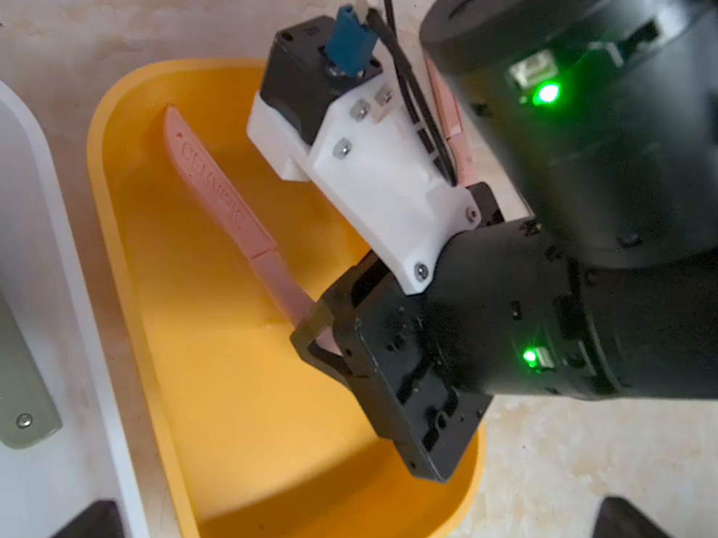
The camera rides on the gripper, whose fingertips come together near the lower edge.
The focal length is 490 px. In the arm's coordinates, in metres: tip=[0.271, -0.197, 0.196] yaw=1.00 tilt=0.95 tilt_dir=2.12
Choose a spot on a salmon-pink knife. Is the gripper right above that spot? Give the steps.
Salmon-pink knife: at (225, 202)
Spot straight below the gripper: (193, 481)
Error right in the image ≈ 0.006 m
Error up in the image ≈ 0.119 m
Image right, in the arm's axes = (cos(yaw), sin(yaw)) = (cos(1.00), sin(1.00)) = (0.540, 0.841)
Image up, in the arm's axes = (-sin(yaw), cos(yaw)) = (-0.841, 0.540)
Move = error right × image right + error up × image up = 0.006 × (0.540, 0.841) + 0.119 × (-0.841, 0.540) = (-0.097, 0.069) m
Goal = tip + move = (0.271, -0.197) + (-0.097, 0.069) = (0.174, -0.128) m
Distance to move = √((-0.097)² + 0.069²) = 0.119 m
Lined up (within 0.02 m)? 0.119 ≥ 0.02, so no
